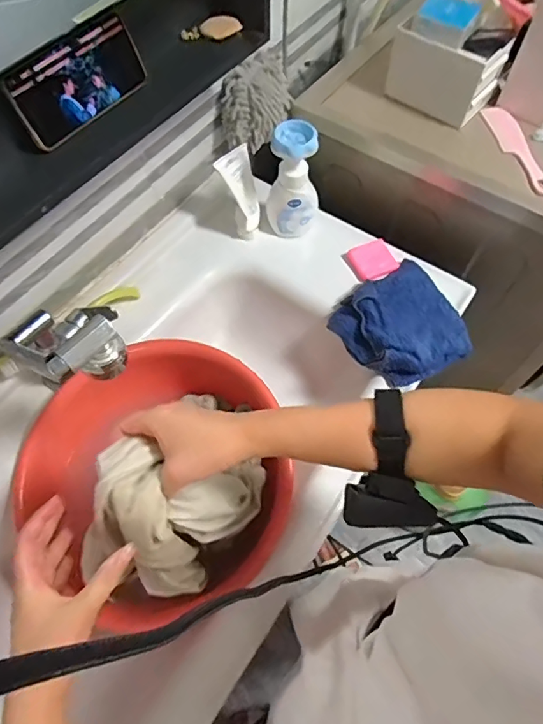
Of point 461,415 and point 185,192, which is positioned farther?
point 185,192

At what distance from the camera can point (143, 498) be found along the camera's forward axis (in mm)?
402

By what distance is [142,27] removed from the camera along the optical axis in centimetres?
65.0

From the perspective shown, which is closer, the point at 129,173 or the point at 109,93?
the point at 109,93

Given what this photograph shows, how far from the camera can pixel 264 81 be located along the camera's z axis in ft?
2.62

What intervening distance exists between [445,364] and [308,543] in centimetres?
33.1

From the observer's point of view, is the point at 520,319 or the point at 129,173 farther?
the point at 520,319

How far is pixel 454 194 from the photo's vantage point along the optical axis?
79.5 centimetres

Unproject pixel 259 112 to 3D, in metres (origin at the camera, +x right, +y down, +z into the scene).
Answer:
(-0.021, -0.415, 0.808)

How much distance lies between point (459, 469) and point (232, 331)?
53.9cm

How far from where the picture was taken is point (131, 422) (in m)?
0.42

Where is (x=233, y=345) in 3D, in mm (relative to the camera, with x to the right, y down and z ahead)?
(-66, -28, 852)

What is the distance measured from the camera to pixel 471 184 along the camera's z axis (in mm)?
781

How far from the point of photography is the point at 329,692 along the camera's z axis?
39.0 cm

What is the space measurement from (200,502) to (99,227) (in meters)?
0.46

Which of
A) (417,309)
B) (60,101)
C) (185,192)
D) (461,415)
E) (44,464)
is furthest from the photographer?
(185,192)

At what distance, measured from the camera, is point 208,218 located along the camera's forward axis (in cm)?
93.2

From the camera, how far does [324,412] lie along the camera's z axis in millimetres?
408

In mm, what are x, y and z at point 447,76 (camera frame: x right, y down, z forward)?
(282, -459, 782)

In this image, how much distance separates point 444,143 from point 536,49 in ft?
0.67

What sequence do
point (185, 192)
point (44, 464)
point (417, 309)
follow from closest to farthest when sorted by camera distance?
point (44, 464), point (417, 309), point (185, 192)

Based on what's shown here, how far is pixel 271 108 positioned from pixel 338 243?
25.4cm

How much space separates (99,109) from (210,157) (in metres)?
0.32
